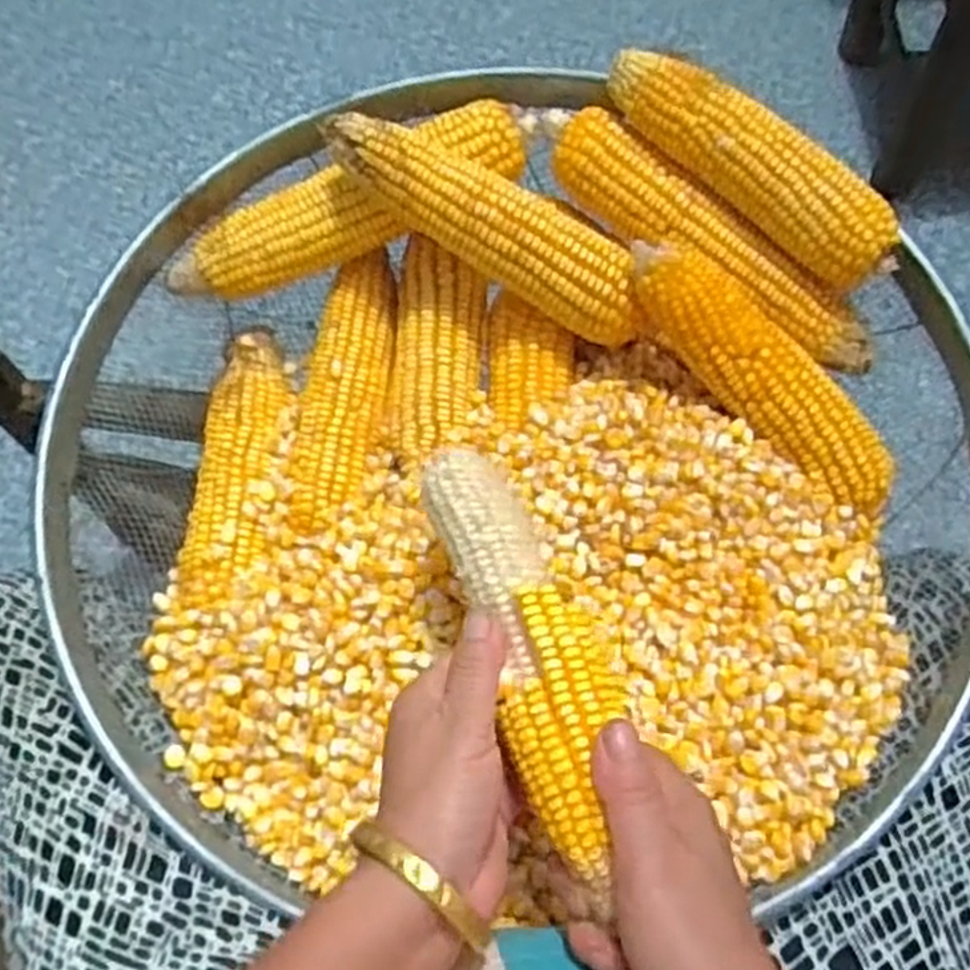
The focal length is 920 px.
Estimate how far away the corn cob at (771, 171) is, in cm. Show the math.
Opposite edges: (620, 51), (880, 266)
Physical size: about 19.6 cm
Size in pixels = sqrt((880 - 620)^2 + (266 - 51)^2) = 337 px
Distance = focal length * physical size / size in pixels = 920 * 19.6 / 337 = 53.5 cm
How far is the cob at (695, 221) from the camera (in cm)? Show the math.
Opposite edges: (560, 125), (857, 372)
Physical size: about 23.4 cm
Size in pixels = sqrt((857 - 560)^2 + (372 - 125)^2) = 386 px
Distance = focal length * physical size / size in pixels = 920 * 23.4 / 386 = 55.8 cm
